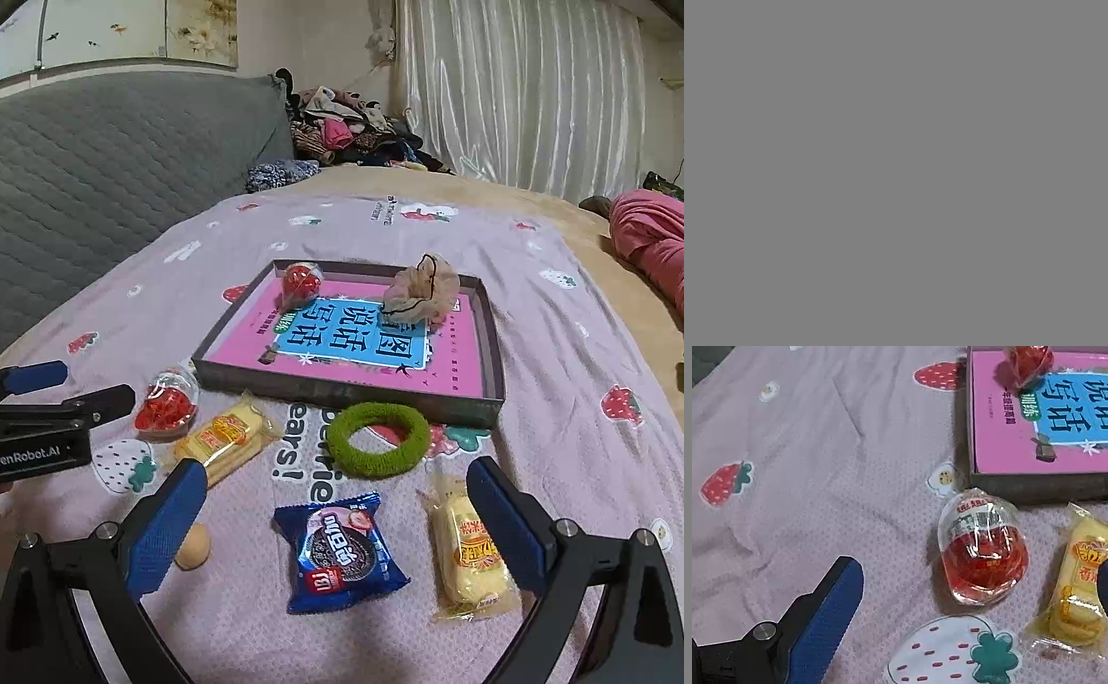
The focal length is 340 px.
closer to camera (the egg at <983, 548> vs the tray at <1103, 485>)	the egg
farther from viewpoint the point at <1106, 670> vs the point at <852, 626>	the point at <852, 626>
estimated depth of the yellow cake at <1079, 586>	171 mm
depth of the point at <809, 413>	347 mm
